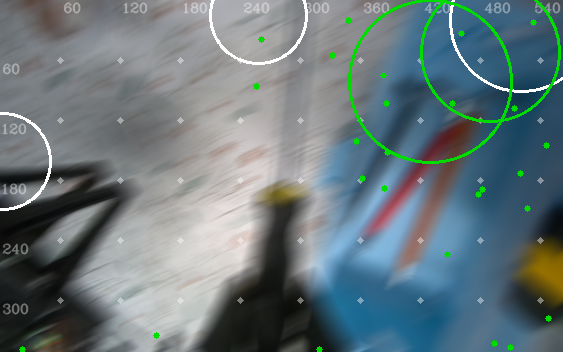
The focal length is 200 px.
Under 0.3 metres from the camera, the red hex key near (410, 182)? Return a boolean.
true
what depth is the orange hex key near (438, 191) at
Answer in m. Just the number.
0.202
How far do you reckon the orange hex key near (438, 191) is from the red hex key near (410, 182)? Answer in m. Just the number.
0.028
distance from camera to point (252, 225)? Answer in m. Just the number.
0.241
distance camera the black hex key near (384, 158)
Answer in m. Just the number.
0.210
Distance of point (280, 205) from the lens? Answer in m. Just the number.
0.083
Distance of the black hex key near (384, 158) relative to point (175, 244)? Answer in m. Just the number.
0.270
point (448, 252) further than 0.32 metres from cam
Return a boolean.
false
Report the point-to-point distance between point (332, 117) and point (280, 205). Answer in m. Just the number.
0.169
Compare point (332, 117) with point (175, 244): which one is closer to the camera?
point (332, 117)
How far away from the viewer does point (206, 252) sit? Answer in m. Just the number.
0.252
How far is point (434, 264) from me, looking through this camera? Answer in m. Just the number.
0.214
